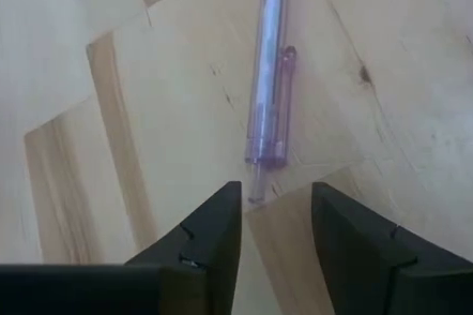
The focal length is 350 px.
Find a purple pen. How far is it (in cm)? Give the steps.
Position in the image: (275, 56)
Endpoints: (256, 70), (292, 73)
Size in pixels = √((292 - 256)² + (73 - 70)²) = 36 px
Real size ≈ 1.3 cm
Depth = focal length × real size / size in pixels = 350 × 1.3 / 36 = 12.6 cm
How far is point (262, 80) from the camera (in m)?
0.124
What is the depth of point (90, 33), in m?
0.161
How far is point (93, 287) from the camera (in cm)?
3.5
